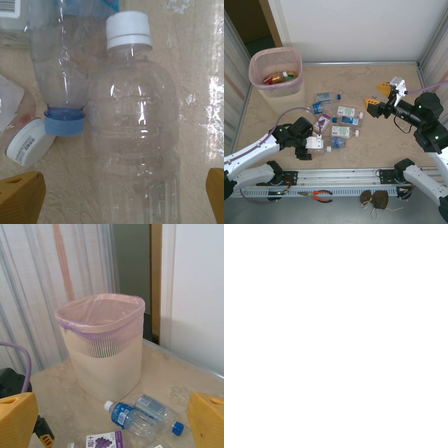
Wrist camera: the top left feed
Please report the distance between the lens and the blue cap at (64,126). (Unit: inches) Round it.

Approximately 6 in

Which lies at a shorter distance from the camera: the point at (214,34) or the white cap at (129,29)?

The white cap at (129,29)

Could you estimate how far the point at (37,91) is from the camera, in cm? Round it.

Approximately 18 cm

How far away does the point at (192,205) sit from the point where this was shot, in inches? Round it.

Approximately 7 in

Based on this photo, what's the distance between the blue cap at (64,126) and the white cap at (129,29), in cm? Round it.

Approximately 8 cm

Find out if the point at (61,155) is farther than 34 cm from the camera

No

